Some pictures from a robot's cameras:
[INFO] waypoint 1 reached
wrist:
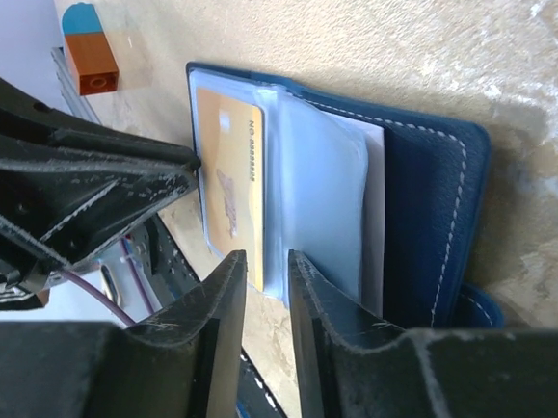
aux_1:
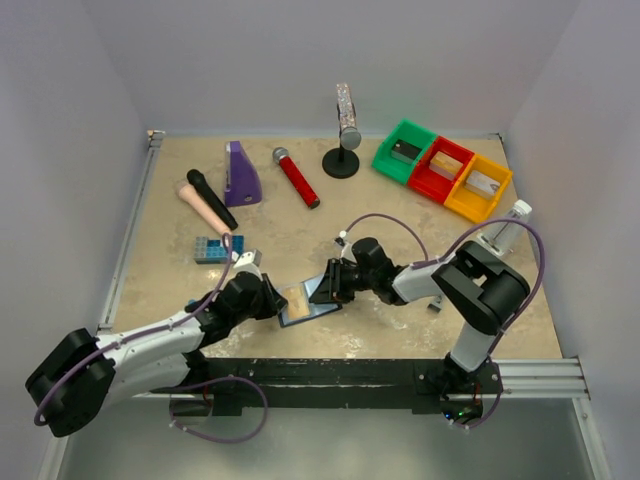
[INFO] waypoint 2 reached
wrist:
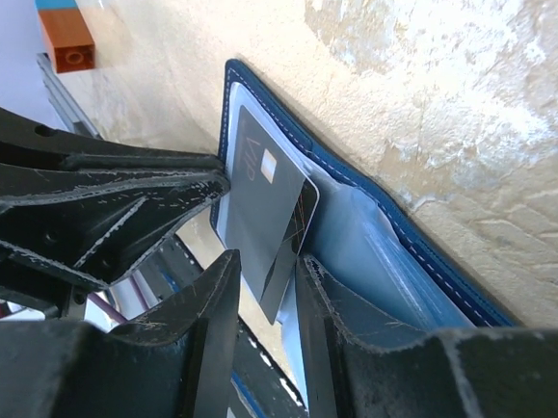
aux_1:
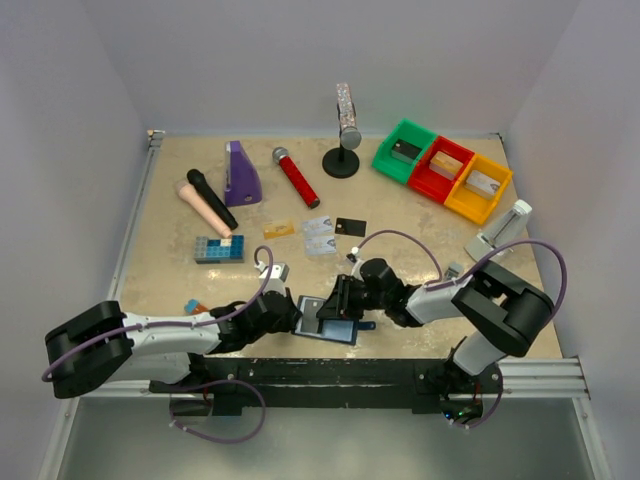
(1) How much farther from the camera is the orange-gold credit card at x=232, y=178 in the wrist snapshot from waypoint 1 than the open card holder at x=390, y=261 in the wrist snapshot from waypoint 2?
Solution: 2.6 in
